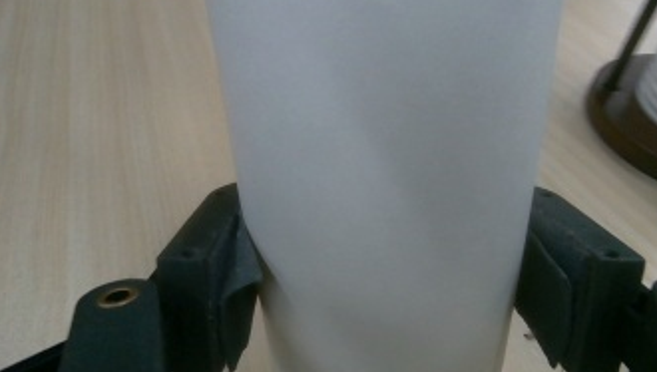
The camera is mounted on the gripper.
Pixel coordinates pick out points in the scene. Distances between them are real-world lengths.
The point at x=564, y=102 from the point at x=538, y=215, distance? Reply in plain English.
The distance separating the point at x=564, y=102 and the point at x=538, y=215 is roughly 18.2 cm.
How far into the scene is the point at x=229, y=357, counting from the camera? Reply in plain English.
The estimated depth of the point at x=229, y=357 from the camera is 7.2 cm.
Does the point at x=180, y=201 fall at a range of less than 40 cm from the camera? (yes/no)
yes
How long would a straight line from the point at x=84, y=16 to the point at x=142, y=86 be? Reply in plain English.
The distance separating the point at x=84, y=16 and the point at x=142, y=86 is roughly 10.1 cm.
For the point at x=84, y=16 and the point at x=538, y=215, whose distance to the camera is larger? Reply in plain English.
Of the point at x=84, y=16 and the point at x=538, y=215, the more distant from the viewpoint is the point at x=84, y=16.
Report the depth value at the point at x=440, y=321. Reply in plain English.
The camera is separated from the point at x=440, y=321 by 7.0 cm.
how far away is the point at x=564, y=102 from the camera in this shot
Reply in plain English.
Relative to the camera, the point at x=564, y=102 sits at a depth of 23.0 cm.
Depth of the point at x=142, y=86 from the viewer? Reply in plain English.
Measured from the camera, the point at x=142, y=86 is 23.9 cm away.
